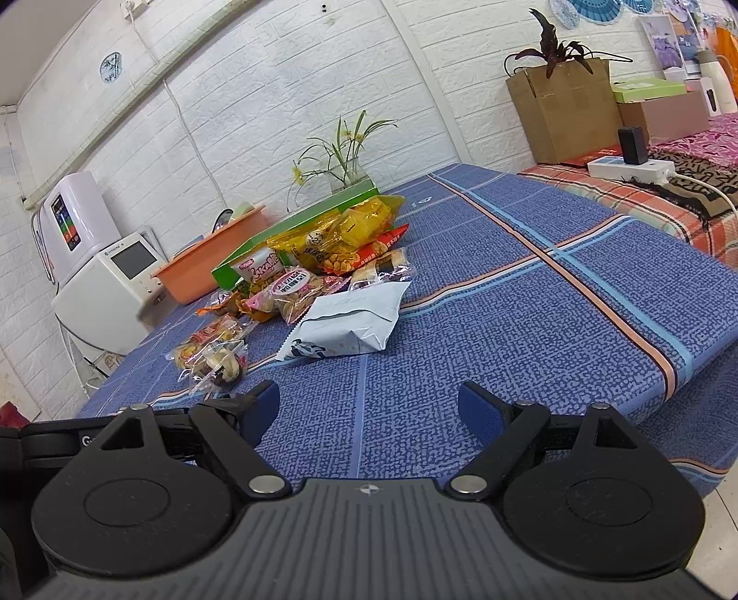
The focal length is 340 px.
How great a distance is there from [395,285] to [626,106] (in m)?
0.846

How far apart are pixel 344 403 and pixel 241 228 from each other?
0.645 meters

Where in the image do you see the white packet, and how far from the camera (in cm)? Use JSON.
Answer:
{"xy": [346, 323], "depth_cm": 24.0}

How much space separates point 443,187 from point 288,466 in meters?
0.566

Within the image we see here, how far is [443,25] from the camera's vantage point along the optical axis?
694 millimetres

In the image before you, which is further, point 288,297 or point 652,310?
point 288,297

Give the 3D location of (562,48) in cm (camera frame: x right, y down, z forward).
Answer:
(45.4, -59.6, 55.6)

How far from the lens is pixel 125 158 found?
2.789 feet

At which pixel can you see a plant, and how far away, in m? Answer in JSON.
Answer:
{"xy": [551, 51], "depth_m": 0.581}

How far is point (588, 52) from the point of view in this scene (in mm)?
622

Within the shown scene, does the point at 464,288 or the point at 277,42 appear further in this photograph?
the point at 277,42

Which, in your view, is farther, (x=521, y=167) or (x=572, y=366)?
(x=521, y=167)

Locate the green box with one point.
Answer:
(281,228)

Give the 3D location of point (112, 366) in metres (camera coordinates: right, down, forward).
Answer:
(-0.748, 0.192, 0.773)

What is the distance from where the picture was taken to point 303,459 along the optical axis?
17.0 cm

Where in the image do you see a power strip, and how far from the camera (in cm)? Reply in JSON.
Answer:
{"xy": [632, 170], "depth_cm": 43.6}

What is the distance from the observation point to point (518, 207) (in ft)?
1.162

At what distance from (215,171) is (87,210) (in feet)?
1.434

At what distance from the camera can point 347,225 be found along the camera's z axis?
1.164 feet

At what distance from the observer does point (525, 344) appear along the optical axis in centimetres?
17.3

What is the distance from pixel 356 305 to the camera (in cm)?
25.1
